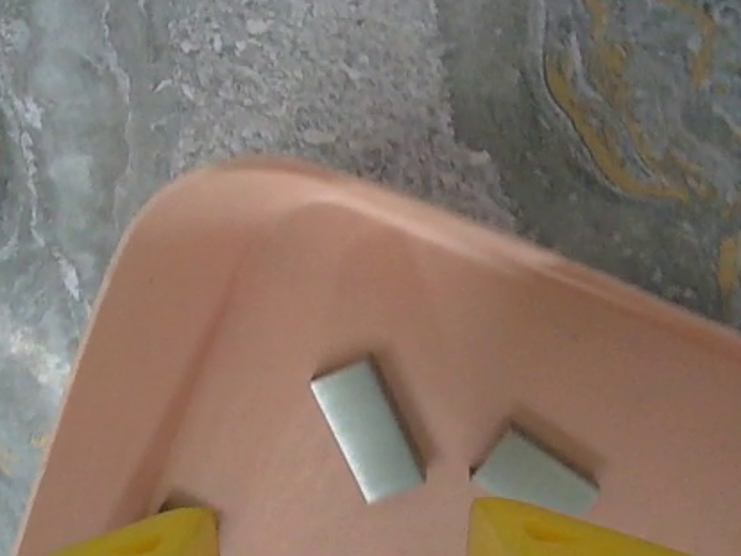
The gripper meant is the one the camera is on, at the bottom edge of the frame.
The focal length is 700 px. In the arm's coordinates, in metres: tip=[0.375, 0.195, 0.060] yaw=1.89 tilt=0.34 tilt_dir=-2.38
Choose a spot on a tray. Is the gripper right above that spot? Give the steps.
Tray: pixel (298, 270)
Where the gripper would land: (374, 426)
Offset right in the image ≈ -0.014 m
Offset up in the image ≈ 0.030 m
Image right, in the arm's axes = (cos(yaw), sin(yaw)) = (cos(1.89), sin(1.89)) = (-0.314, 0.949)
Image up, in the arm's axes = (-sin(yaw), cos(yaw)) = (-0.949, -0.314)
Move = offset right * image right + offset up * image up = -0.014 * (-0.314, 0.949) + 0.030 * (-0.949, -0.314) = (-0.024, -0.023) m
Target = tip + move = (0.375, 0.195) + (-0.024, -0.023) = (0.351, 0.172) m
Length of the move = sqrt((-0.024)^2 + (-0.023)^2) = 0.033 m
Lined up (within 0.02 m)? 0.033 >= 0.02, so no
